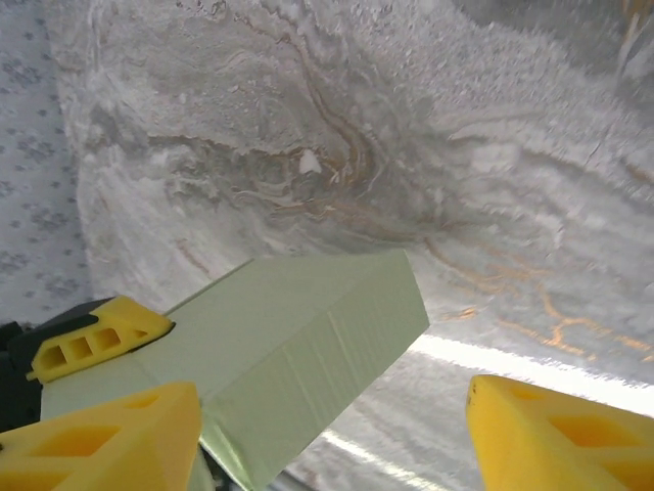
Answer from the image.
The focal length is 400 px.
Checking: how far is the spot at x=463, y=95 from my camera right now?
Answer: 8.4 inches
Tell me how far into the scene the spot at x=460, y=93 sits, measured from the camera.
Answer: 8.4 inches
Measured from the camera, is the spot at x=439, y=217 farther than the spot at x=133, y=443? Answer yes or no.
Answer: Yes
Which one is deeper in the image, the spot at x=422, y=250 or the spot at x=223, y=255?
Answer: The spot at x=223, y=255
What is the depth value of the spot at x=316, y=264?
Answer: 8.6 inches
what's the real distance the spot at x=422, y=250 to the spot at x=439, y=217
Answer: 0.9 inches
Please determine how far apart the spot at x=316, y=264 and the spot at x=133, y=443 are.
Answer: 6.2 inches
